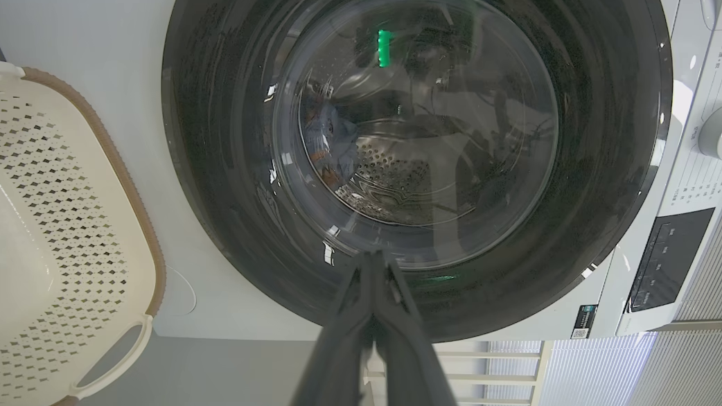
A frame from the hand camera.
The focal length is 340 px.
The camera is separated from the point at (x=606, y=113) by 0.281 m.
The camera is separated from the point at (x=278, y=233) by 0.369 m.
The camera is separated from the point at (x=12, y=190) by 0.355 m.
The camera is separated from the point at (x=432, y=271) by 0.379 m.
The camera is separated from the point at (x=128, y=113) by 0.358 m.
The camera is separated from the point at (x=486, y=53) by 0.308 m.
